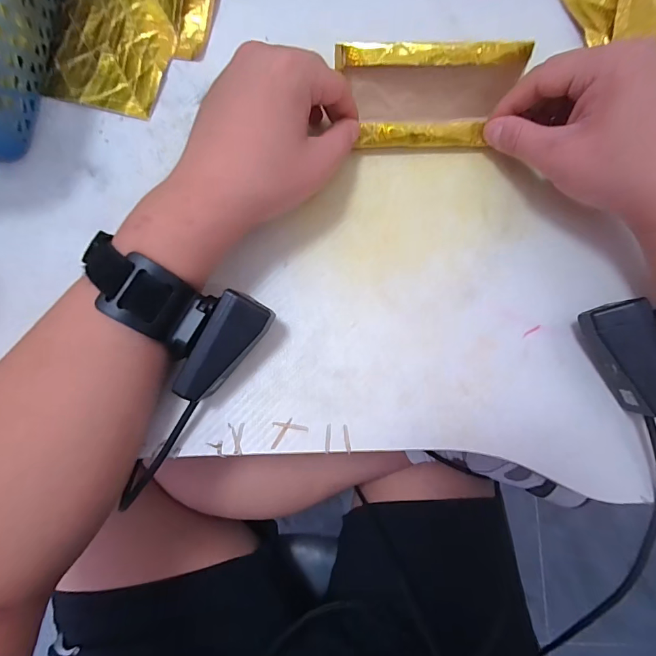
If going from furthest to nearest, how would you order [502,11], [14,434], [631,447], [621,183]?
[502,11]
[631,447]
[621,183]
[14,434]

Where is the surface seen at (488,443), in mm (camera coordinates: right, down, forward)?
(105, 75, 250)

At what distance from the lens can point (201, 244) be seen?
212 millimetres

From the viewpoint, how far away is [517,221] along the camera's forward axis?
0.28 meters

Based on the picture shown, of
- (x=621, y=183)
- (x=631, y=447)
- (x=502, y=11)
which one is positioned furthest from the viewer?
(x=502, y=11)

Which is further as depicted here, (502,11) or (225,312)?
(502,11)

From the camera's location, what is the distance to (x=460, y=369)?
0.26 metres

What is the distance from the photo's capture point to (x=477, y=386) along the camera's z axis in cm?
25.7

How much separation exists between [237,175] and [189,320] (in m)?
0.09

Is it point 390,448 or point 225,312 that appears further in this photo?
point 390,448

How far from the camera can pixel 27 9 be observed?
269 mm

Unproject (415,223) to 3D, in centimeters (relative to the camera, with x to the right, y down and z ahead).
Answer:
(6.3, -7.6, 27.7)

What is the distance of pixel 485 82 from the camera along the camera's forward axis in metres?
0.27

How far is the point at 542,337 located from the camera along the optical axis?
0.26 m

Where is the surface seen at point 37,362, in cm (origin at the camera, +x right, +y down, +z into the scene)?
(-15.0, 1.8, 19.9)

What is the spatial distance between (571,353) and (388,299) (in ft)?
0.42

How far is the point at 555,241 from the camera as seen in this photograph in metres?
0.27

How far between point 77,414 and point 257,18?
1.080 ft

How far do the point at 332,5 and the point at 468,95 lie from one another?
0.15 meters

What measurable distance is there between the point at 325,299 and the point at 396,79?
0.540 ft

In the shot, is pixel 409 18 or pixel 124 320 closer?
pixel 124 320

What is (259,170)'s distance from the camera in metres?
0.21

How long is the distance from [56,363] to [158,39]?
26.9 centimetres
